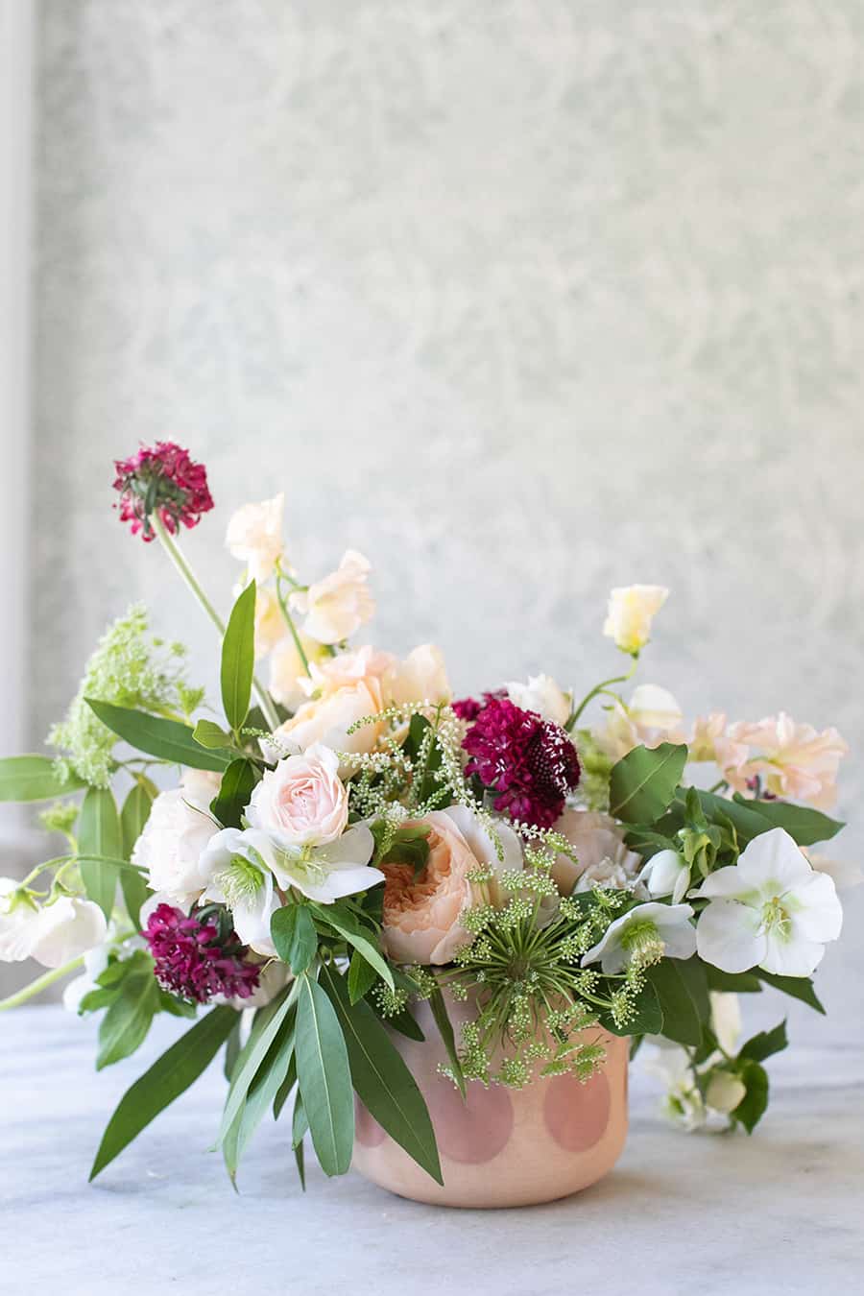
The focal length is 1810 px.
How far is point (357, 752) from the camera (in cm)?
87.4
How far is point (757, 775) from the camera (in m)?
0.978
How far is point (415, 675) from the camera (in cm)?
92.3
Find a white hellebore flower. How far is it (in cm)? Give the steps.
Pixel: (768, 910)
Opposite edges: (698, 950), (828, 876)
Apparent size = √((828 - 698)² + (950 - 876)²) = 150 px
True size ≈ 6.9 cm
Depth = focal length · true size / apparent size = 1810 · 6.9 / 150 = 83.3 cm
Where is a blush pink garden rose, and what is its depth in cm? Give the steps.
Pixel: (444, 887)
Opposite edges: (396, 959), (496, 822)
Apparent size = √((496 - 396)² + (959 - 822)²) = 170 px
True size ≈ 7.9 cm
Depth = focal length · true size / apparent size = 1810 · 7.9 / 170 = 84.1 cm
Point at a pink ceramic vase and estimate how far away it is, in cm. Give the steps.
Pixel: (500, 1132)
Opposite edges: (355, 1142), (625, 1121)
Apparent size = √((625 - 355)² + (1142 - 1121)²) = 271 px
True size ≈ 13.1 cm
Depth = focal length · true size / apparent size = 1810 · 13.1 / 271 = 87.5 cm
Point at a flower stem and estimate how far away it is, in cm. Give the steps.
Pixel: (207, 607)
Opposite edges: (153, 511), (277, 726)
Apparent size = √((277 - 153)² + (726 - 511)²) = 248 px
True size ≈ 12.9 cm
Depth = focal length · true size / apparent size = 1810 · 12.9 / 248 = 94.1 cm
